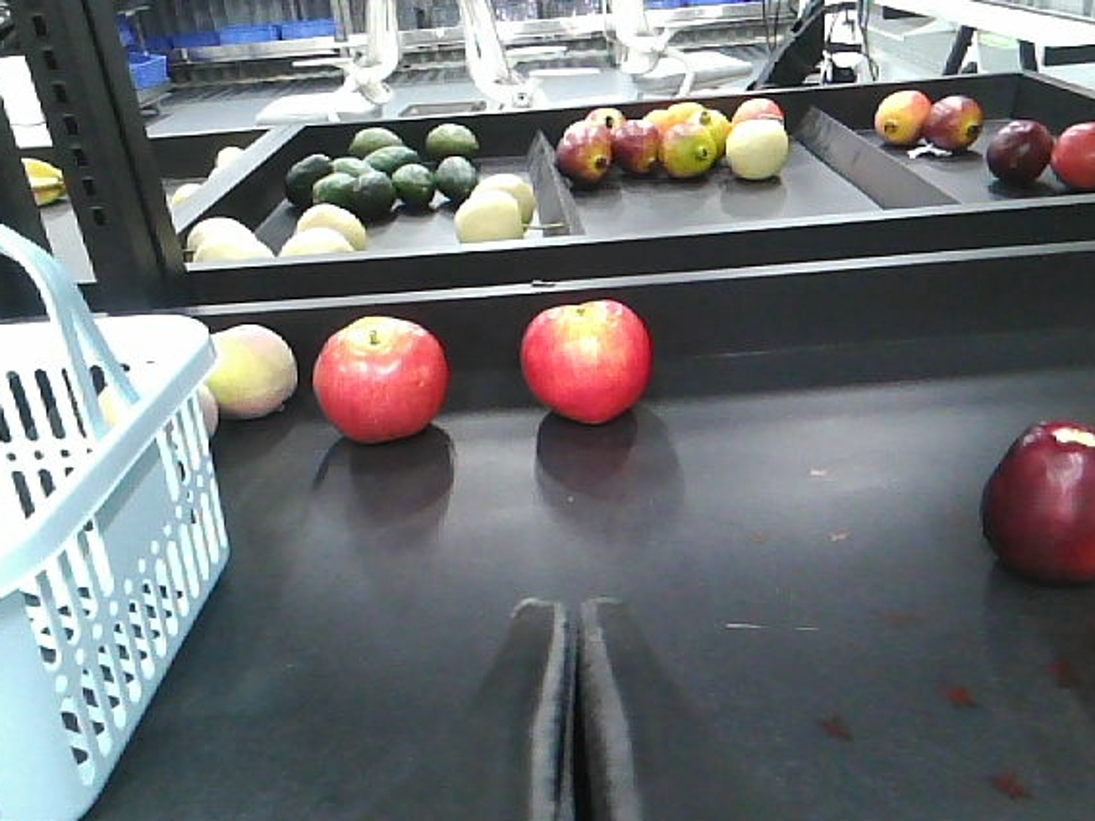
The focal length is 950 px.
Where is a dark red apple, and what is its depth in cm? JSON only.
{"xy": [1063, 503], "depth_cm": 49.2}
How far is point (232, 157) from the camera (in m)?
1.478
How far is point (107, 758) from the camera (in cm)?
43.7
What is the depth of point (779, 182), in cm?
132.9
